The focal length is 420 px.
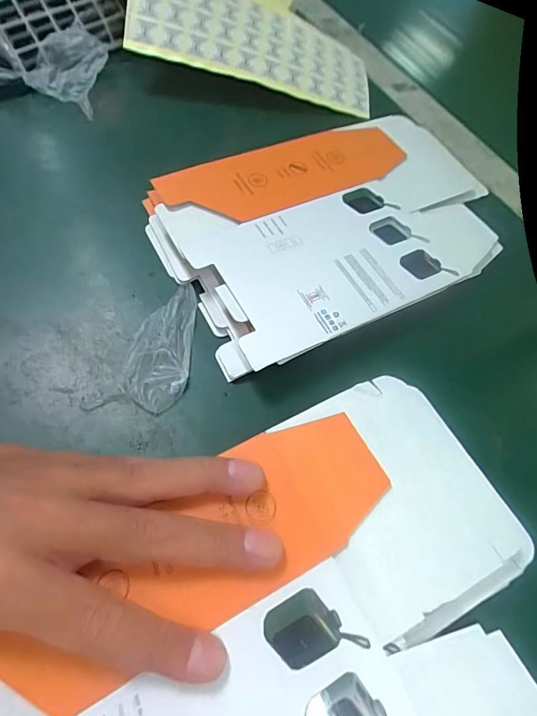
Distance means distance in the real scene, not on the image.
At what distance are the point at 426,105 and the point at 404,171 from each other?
14.0cm

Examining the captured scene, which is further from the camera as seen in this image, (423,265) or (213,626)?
(423,265)

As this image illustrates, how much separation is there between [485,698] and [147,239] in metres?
0.292

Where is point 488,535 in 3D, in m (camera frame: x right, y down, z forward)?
(0.093, 0.075, 0.178)

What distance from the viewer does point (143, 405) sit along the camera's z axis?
0.738 ft

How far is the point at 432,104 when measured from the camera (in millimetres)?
403

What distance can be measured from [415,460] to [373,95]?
36.6cm

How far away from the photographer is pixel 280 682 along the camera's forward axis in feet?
0.502

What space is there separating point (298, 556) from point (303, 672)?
0.126ft

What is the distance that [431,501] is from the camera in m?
0.184

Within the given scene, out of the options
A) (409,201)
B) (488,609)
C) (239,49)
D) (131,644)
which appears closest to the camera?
(131,644)

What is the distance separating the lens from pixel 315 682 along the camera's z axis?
0.502 ft

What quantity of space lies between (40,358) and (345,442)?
17.2cm

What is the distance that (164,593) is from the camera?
6.44 inches

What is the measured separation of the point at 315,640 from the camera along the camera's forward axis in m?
0.159

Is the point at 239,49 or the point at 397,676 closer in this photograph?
the point at 397,676

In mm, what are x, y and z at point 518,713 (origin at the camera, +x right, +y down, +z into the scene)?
(90, 129, 152)

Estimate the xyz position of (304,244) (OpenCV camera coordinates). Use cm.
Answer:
(2.3, -7.1, 26.4)

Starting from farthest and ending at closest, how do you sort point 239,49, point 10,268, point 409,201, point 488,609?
point 239,49 → point 409,201 → point 10,268 → point 488,609

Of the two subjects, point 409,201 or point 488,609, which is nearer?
point 488,609

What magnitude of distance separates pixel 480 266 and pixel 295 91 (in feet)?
0.766

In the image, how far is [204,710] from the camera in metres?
0.148

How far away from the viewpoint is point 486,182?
343 millimetres
